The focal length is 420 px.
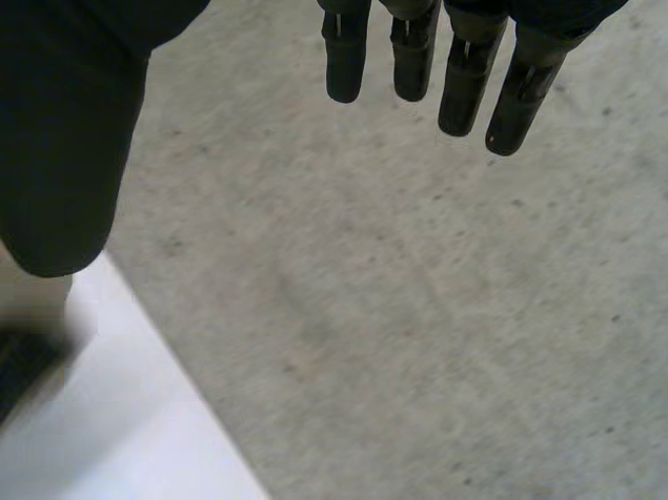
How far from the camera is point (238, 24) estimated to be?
49.5 cm

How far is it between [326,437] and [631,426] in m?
0.365

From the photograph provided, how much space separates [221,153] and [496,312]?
0.380 meters

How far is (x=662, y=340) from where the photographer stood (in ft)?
1.626

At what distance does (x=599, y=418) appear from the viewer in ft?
1.628

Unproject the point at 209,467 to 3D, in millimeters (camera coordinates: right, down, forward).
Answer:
(-128, 226, 426)

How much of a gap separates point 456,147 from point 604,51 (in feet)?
0.696

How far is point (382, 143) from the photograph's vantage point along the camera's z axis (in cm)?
49.5

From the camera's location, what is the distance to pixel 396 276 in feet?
1.629

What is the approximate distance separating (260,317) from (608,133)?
1.548 feet

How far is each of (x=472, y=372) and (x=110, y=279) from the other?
43.8cm

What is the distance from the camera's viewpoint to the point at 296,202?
496 mm

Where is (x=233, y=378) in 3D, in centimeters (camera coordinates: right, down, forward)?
(-12.2, 15.5, 49.8)

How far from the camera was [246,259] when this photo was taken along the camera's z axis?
0.497 meters

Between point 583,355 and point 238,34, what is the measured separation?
1.863ft

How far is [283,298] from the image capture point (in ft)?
1.631

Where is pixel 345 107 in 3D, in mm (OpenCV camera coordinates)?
(14, -171, 495)

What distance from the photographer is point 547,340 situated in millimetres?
496
